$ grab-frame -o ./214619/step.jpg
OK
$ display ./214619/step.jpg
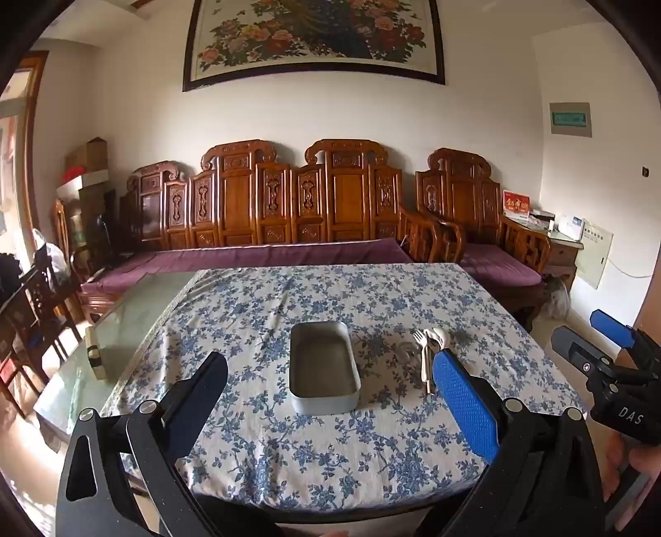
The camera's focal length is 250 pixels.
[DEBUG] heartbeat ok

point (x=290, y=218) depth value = 1.51 m
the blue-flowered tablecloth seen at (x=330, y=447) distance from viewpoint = 0.34 m
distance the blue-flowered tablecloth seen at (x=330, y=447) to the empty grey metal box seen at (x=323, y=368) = 0.18 m
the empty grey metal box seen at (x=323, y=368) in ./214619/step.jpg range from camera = 0.50 m
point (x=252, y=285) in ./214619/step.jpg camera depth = 0.82 m
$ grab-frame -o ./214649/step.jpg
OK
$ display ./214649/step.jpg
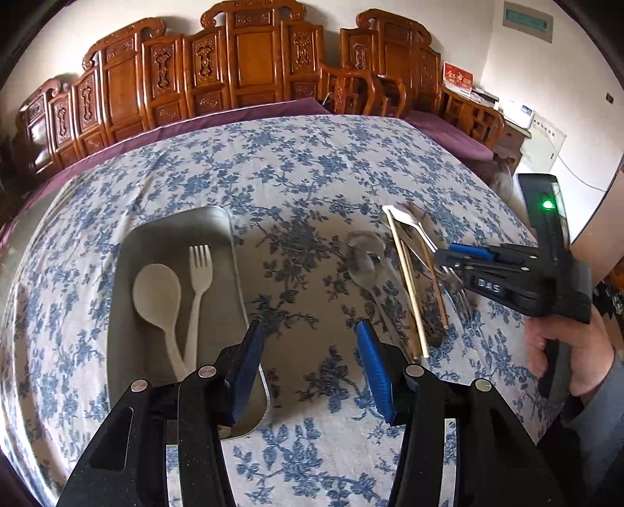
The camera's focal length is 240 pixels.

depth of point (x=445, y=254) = 0.23 m
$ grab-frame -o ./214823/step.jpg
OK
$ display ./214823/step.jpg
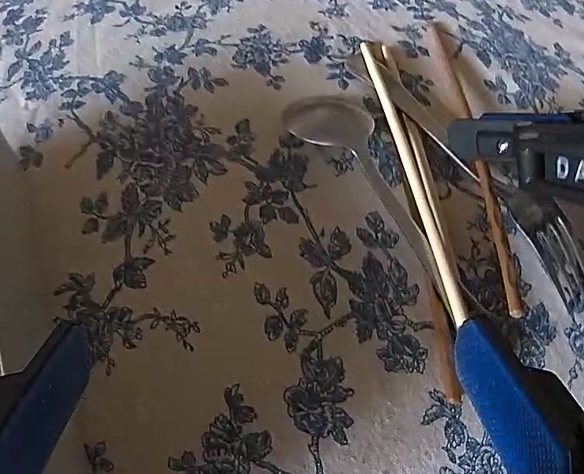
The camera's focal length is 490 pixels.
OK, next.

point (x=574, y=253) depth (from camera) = 0.20 m
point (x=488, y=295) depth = 0.19 m
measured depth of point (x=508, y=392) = 0.09 m
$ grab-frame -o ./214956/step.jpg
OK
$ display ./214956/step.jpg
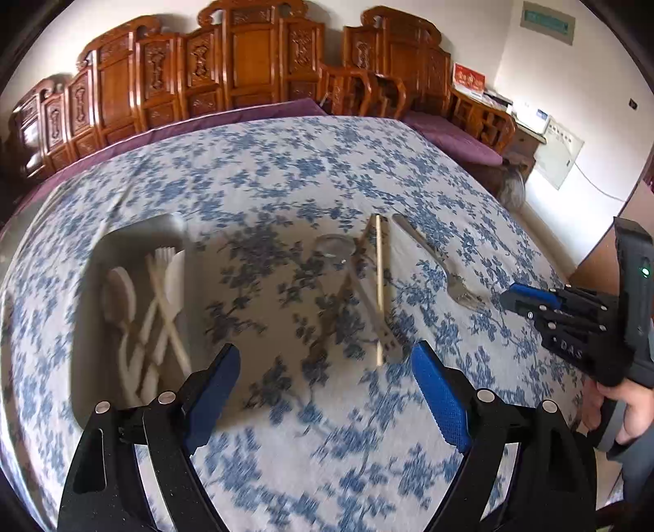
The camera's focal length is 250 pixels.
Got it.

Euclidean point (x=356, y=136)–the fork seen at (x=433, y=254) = 0.35 m
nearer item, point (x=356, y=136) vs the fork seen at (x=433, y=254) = The fork seen at (x=433, y=254)
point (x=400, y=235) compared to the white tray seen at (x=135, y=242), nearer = The white tray seen at (x=135, y=242)
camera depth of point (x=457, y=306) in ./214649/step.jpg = 0.23 m
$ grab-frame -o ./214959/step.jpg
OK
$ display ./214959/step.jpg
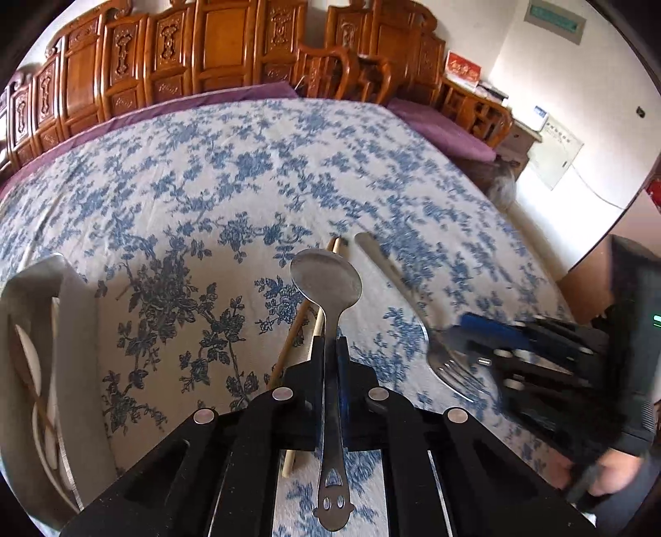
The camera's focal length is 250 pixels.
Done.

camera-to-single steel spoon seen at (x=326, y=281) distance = 0.15 m
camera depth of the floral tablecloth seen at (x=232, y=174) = 0.26 m
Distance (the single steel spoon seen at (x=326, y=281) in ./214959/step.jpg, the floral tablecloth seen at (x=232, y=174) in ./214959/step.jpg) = 0.20 m
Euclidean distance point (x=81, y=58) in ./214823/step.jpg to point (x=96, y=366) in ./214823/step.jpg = 0.19 m
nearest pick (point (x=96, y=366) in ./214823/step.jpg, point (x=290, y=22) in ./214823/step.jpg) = Point (x=96, y=366) in ./214823/step.jpg
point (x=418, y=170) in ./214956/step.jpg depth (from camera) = 0.42 m
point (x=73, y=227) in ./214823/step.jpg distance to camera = 0.20 m
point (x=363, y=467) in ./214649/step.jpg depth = 0.13 m
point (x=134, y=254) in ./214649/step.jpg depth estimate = 0.20 m
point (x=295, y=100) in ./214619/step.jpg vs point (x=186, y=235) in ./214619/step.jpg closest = Point (x=295, y=100) in ./214619/step.jpg
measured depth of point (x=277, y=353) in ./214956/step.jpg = 0.20 m
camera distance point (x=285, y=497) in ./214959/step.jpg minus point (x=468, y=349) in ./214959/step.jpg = -0.04 m
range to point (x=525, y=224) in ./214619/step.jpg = 1.35 m
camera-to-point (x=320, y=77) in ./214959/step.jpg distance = 0.63 m
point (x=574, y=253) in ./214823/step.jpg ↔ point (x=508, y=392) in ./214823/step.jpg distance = 0.14 m
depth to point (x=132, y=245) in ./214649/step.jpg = 0.20 m
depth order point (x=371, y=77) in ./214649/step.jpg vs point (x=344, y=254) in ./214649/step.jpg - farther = Point (x=371, y=77) in ./214649/step.jpg
